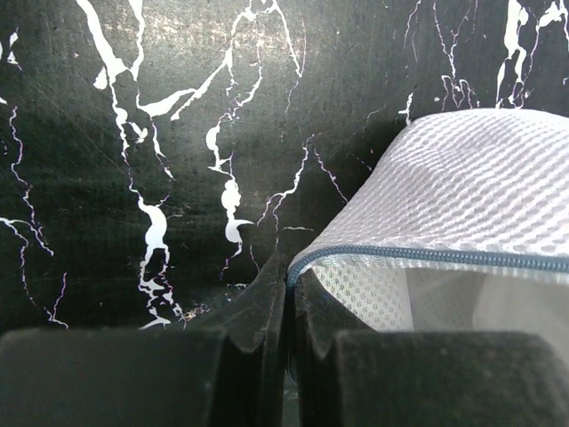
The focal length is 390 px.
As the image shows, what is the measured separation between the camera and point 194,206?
165 mm

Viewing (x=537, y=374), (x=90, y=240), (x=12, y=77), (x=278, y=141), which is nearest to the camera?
(x=537, y=374)

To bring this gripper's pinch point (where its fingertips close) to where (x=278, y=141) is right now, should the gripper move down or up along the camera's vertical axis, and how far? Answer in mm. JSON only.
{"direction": "up", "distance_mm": 51}

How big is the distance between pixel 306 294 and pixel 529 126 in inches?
3.69

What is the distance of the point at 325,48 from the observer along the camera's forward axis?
0.557 feet

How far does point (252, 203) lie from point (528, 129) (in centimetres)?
11.0

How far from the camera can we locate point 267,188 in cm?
17.6

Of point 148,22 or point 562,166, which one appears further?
point 148,22

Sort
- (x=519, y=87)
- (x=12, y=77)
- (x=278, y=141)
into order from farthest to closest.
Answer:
1. (x=519, y=87)
2. (x=278, y=141)
3. (x=12, y=77)

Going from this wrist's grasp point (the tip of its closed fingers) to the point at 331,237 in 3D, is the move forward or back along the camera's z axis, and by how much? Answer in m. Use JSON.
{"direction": "back", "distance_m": 0.035}

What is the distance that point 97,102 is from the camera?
0.141 metres

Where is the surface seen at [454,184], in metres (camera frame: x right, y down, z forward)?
(0.051, -0.009, 0.113)

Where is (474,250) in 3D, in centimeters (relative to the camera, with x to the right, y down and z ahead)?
(4.9, 1.0, 9.8)

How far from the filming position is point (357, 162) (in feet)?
0.627

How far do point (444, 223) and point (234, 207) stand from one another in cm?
9.5

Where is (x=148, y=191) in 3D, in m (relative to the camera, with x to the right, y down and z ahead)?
(-0.055, -0.009, 0.155)

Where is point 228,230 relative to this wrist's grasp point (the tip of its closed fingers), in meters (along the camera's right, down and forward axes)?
(-0.027, -0.011, 0.024)

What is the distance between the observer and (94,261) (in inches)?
6.06

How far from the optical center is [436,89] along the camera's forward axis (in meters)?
0.199

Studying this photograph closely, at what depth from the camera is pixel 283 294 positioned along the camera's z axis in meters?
0.105

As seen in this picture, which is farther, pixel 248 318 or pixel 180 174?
pixel 180 174

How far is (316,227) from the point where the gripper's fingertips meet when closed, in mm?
46

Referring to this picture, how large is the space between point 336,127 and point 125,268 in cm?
11.2

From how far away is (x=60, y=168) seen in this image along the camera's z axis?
0.464 feet

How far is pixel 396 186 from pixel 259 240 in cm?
7.7

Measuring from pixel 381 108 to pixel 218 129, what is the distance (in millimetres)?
82
